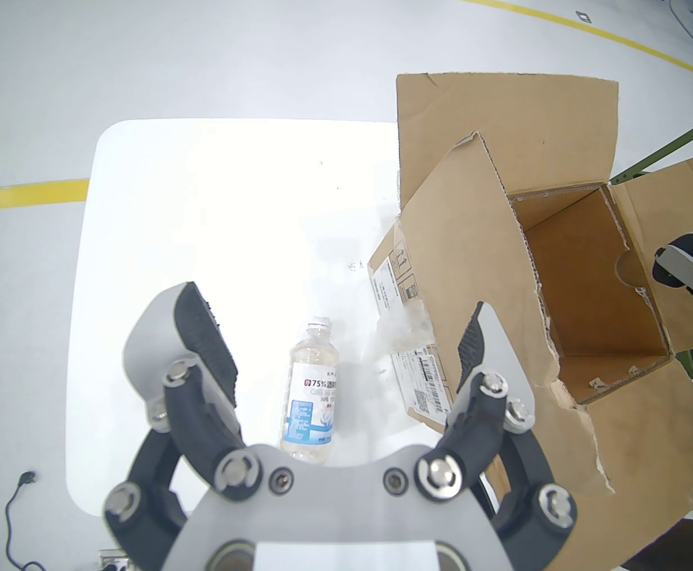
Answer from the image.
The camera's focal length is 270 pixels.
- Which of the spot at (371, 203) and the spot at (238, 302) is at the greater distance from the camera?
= spot at (371, 203)
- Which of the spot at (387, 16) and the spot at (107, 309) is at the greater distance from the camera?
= spot at (387, 16)
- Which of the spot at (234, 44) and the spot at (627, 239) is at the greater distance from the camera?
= spot at (234, 44)
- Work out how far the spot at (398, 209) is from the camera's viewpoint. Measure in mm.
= 473
